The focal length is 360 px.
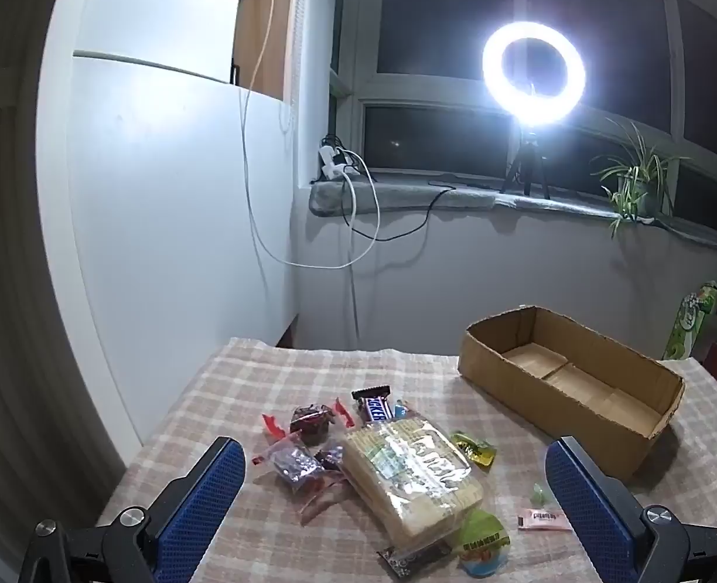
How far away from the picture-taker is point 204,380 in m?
0.415

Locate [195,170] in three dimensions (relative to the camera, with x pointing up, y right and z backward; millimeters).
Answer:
(162, -214, -419)

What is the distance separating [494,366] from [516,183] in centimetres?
66.1

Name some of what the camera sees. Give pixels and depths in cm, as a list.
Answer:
- wafer pack (412, 482): 22.7 cm

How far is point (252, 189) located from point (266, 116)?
0.153 metres

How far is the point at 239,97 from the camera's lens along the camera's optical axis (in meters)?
0.500

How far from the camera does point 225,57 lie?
434 millimetres

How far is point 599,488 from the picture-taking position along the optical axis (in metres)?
0.063

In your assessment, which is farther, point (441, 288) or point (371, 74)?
point (371, 74)

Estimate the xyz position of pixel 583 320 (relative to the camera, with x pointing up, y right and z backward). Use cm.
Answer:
(-6.3, 59.4, -82.2)

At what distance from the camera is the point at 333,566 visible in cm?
20.1

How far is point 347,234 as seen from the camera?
0.846m

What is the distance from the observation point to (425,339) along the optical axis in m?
0.904

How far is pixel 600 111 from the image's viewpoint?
1223 millimetres

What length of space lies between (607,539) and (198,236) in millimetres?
495

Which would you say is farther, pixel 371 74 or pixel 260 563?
pixel 371 74

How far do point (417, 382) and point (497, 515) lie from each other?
8.09 inches

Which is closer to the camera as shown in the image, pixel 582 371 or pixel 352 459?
pixel 352 459
